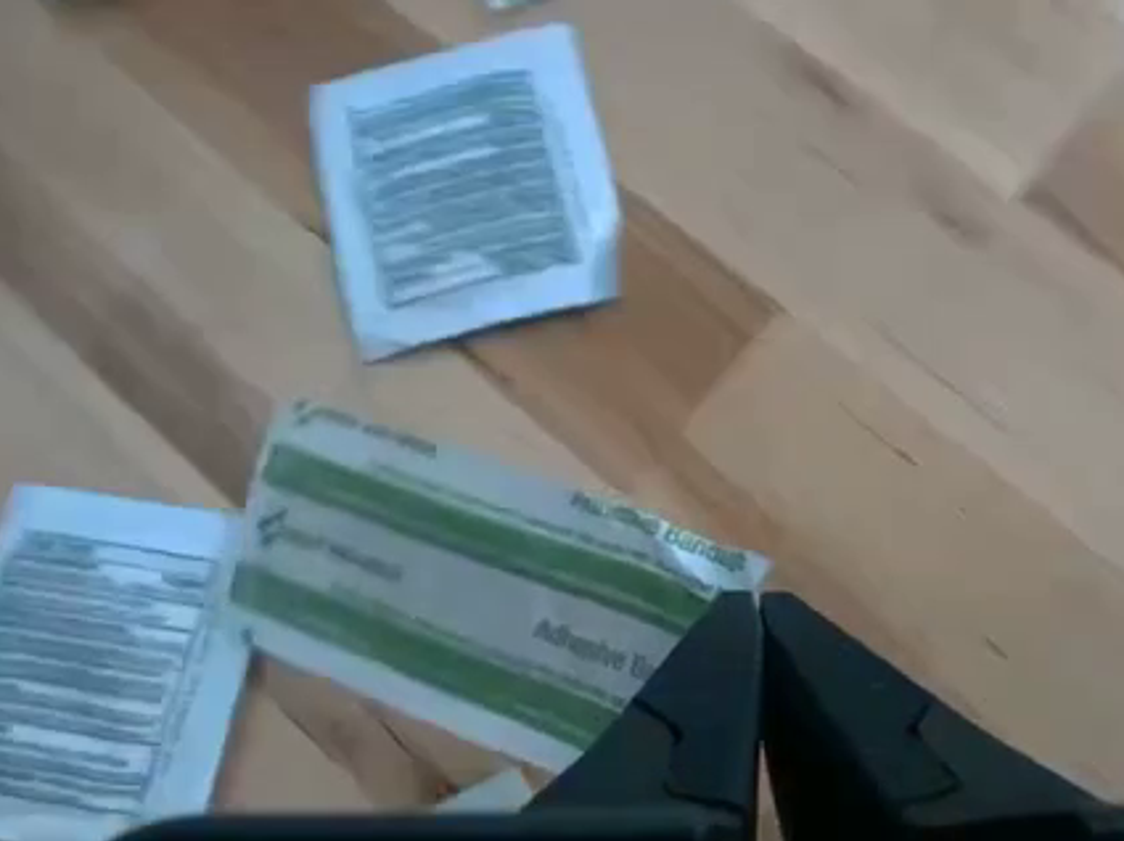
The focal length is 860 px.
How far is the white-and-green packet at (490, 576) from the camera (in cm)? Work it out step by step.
Actual span ≈ 4.2 cm
Opposite edges: (437, 723), (526, 477)
Span in pixels = √((526 - 437)² + (723 - 477)²) = 262 px
Depth = focal length · actual span / span in pixels = 860 · 4.2 / 262 = 13.8 cm
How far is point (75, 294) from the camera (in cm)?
15.4
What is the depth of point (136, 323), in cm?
15.2
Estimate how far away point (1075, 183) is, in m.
0.16
